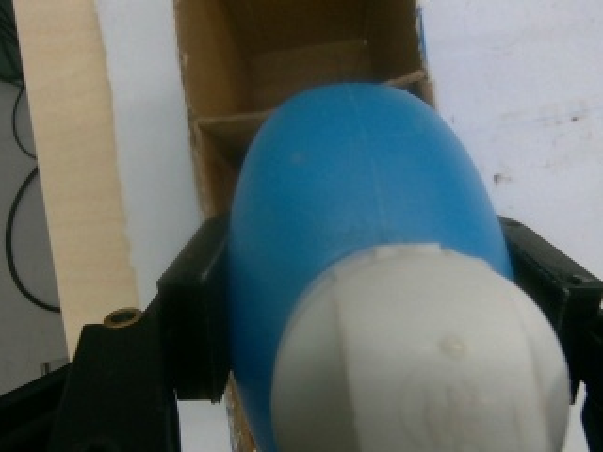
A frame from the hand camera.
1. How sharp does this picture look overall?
It looks somewhat soft and grainy, without crisp fine detail.
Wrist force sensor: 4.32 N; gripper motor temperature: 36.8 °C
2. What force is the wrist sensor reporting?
The wrist force sensor is reporting 4.32 N.
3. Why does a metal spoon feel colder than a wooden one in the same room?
Metal conducts heat away from your hand faster than wood does, so it feels colder.
4. What's the distance to the bottle at (358, 179) from the camera position?
Roughly 77 millimeters
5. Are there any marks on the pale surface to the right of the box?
Yes, it has a few small dark specks and smudges.
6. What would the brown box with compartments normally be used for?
It is normally used for holding items and keeping them apart from one another.
